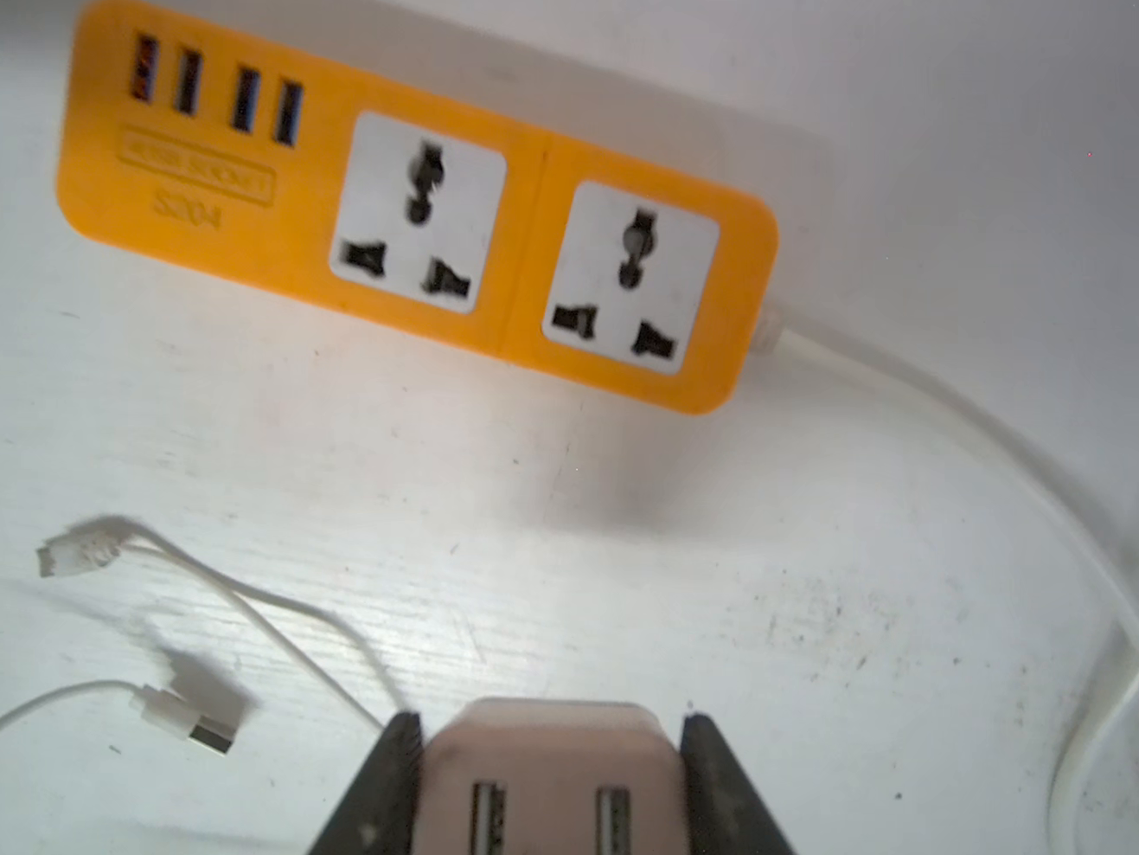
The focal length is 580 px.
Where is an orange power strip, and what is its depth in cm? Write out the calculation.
Location: (252, 162)
Endpoints: (68, 105), (756, 317)
Span in pixels = sqrt((756 - 68)**2 + (317 - 105)**2) = 720 px
Real span ~ 16.0 cm
Distance = focal length * real span / span in pixels = 580 * 16.0 / 720 = 12.9 cm
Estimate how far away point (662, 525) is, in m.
0.179
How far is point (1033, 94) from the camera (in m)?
0.161
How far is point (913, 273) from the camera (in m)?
0.168
